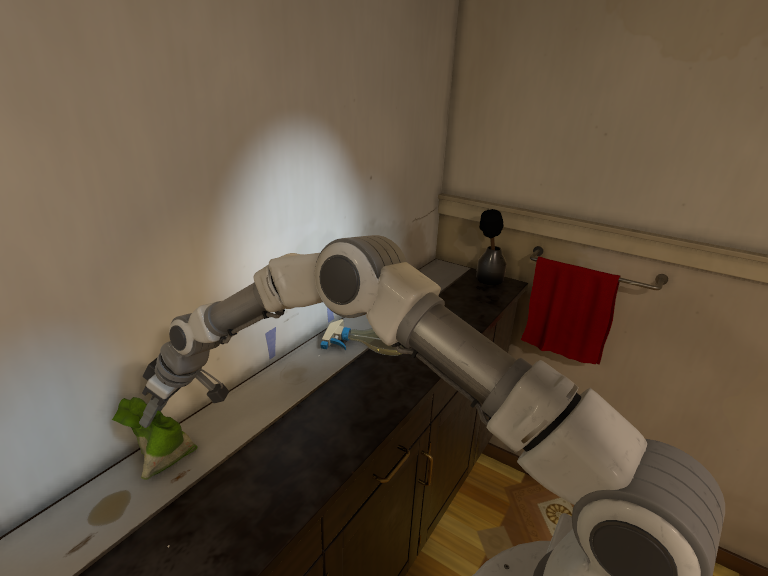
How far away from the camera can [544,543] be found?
653 mm

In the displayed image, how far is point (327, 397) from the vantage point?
3.611ft

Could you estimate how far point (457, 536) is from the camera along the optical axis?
69.14 inches

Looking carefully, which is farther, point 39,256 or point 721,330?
point 721,330

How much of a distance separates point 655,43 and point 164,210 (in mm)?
1343

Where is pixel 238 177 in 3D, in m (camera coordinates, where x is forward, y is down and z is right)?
(0.969, -0.230, -0.303)

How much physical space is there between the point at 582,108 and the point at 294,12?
927mm

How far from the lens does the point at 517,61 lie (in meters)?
1.50

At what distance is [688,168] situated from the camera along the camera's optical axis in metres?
1.34

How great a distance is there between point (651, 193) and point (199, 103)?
1284 mm

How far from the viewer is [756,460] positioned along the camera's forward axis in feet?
4.97

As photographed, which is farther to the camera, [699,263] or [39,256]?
[699,263]

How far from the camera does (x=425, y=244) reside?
1812mm

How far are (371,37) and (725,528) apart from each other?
199.9cm

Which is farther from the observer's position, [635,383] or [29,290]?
[635,383]

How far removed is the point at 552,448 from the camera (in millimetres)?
406

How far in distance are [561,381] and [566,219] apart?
4.082ft

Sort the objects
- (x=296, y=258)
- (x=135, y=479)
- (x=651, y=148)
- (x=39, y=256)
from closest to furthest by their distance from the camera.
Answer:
(x=296, y=258) → (x=39, y=256) → (x=135, y=479) → (x=651, y=148)

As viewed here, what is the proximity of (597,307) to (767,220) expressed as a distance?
0.50 metres

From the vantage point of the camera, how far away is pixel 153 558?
73.3 cm

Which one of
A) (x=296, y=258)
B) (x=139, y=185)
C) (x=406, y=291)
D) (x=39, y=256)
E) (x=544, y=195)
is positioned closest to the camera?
(x=406, y=291)

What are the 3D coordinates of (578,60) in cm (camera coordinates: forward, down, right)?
(140.2, -68.5, 58.6)

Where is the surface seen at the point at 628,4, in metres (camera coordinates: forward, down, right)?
(1.290, -0.786, 0.678)
